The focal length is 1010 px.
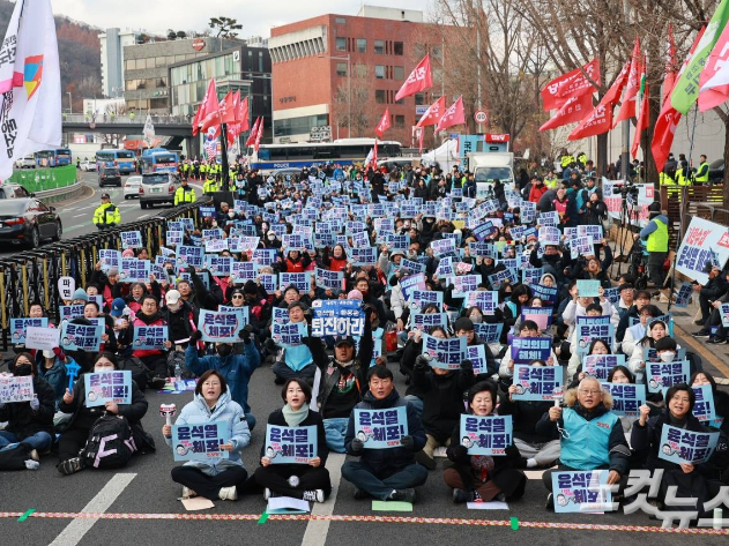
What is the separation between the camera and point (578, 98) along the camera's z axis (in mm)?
29913

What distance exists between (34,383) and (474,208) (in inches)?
677

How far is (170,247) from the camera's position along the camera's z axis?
25.2 meters

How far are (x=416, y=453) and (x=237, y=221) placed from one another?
18504mm

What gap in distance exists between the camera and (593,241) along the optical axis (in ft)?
62.9

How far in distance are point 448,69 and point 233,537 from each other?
60586 millimetres

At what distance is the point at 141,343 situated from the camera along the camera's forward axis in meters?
13.7

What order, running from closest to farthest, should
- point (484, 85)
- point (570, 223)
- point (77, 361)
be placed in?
point (77, 361) → point (570, 223) → point (484, 85)

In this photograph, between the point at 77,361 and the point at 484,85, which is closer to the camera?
the point at 77,361

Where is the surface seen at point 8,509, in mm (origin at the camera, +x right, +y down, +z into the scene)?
(-3147, 2095, 8906)

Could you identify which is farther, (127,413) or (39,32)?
(39,32)

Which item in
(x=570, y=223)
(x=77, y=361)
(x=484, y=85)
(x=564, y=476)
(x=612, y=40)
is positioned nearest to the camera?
(x=564, y=476)

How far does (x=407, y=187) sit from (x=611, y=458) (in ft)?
106

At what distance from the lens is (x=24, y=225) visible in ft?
100.0

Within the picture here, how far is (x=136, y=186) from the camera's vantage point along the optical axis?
60.8m

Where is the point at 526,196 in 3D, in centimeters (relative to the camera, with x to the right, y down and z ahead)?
(541, -255, 3396)

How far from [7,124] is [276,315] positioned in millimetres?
4426

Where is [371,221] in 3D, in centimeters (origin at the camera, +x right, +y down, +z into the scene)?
(18, -137, 2666)

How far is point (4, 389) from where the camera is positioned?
1016cm

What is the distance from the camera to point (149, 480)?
9.75m

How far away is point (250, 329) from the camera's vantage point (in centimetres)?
1188

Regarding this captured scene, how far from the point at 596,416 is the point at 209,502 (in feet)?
11.5

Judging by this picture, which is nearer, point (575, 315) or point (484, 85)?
point (575, 315)
